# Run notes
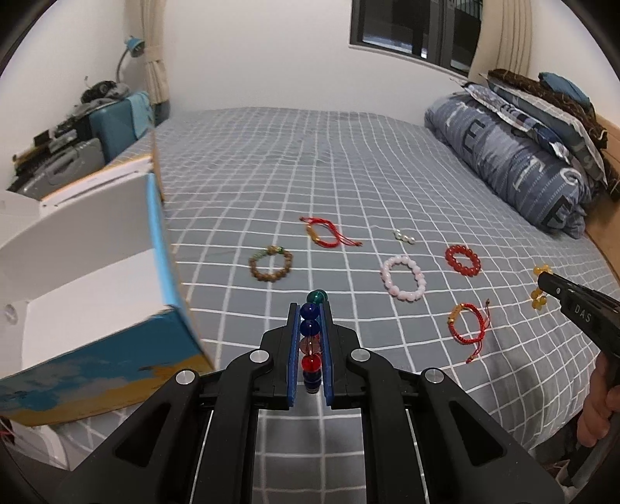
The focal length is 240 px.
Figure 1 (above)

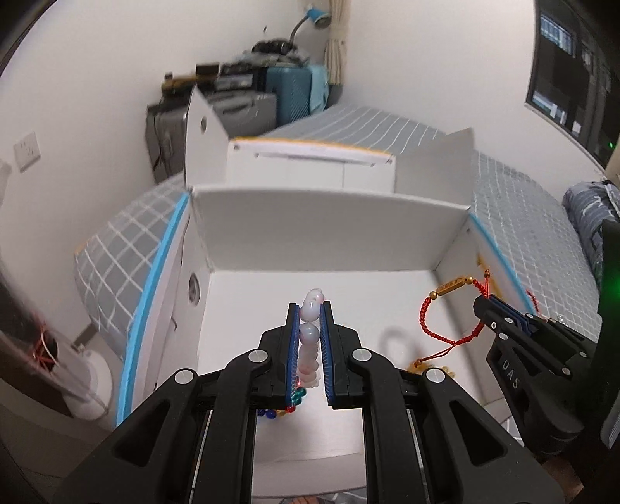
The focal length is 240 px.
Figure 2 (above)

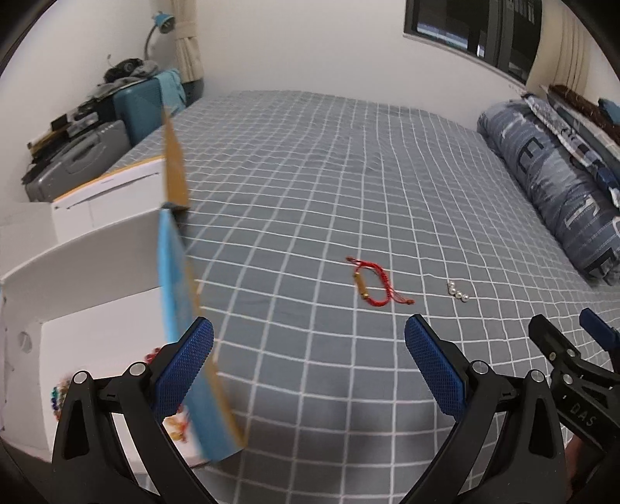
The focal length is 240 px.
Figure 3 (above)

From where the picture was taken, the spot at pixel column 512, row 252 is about 39 cm away.
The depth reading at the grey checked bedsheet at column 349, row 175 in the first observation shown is 60 cm.
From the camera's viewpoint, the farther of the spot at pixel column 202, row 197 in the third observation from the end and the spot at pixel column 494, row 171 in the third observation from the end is the spot at pixel column 494, row 171 in the third observation from the end.
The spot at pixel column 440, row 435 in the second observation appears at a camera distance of 4 cm.
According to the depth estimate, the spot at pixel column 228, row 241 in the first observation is 34 cm from the camera.
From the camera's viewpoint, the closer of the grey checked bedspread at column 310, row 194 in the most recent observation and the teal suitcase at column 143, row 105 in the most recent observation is the grey checked bedspread.
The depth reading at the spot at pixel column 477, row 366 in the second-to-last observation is 22 cm.
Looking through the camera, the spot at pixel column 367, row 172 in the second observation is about 46 cm away.
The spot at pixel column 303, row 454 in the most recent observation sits 17 cm from the camera.
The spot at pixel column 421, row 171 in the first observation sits 69 cm from the camera.
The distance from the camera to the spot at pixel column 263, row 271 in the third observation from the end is 30 cm.
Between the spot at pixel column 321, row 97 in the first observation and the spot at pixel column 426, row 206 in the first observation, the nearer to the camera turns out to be the spot at pixel column 426, row 206 in the first observation.
